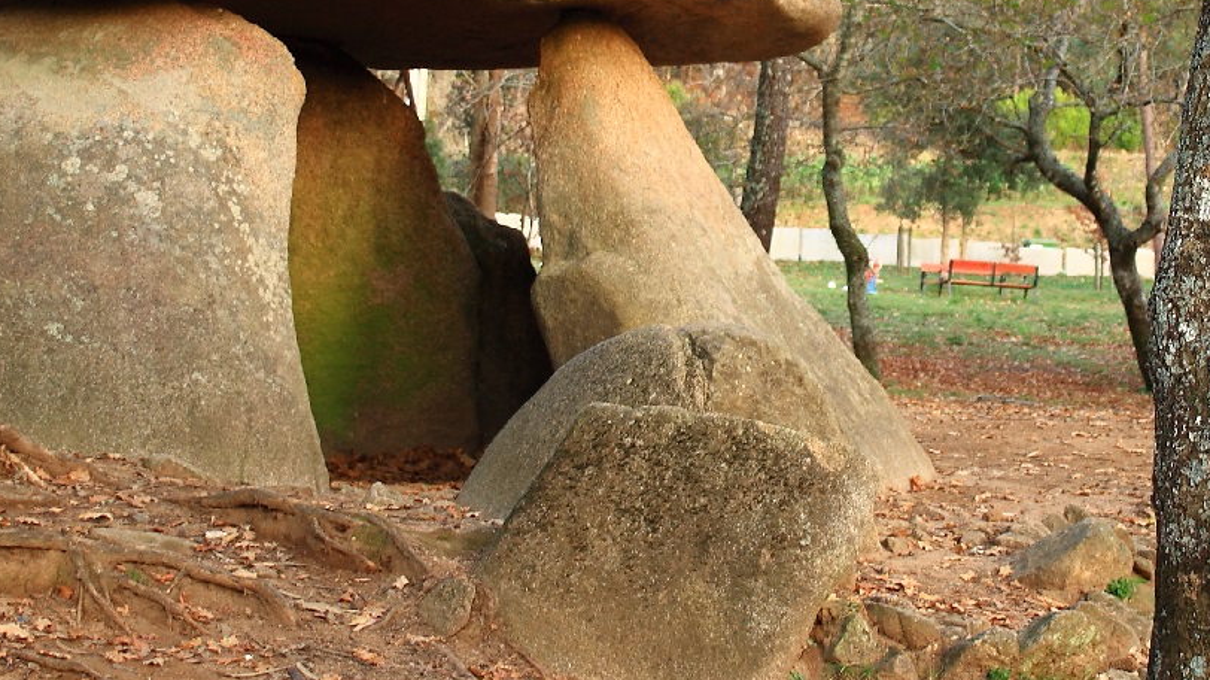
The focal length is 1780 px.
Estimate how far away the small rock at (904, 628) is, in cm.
636.7
